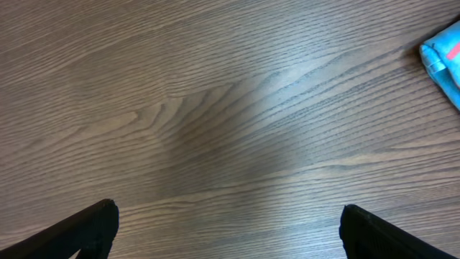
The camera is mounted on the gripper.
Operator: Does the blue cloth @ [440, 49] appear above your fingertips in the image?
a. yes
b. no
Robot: a. yes
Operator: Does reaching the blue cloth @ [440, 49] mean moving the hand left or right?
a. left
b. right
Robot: b. right
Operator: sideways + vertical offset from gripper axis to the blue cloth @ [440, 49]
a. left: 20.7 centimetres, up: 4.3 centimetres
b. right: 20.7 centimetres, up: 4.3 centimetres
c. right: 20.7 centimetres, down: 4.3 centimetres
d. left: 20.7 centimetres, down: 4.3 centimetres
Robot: b. right: 20.7 centimetres, up: 4.3 centimetres
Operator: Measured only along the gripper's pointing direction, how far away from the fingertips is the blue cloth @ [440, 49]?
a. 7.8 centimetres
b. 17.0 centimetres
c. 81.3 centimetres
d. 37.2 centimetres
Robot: b. 17.0 centimetres
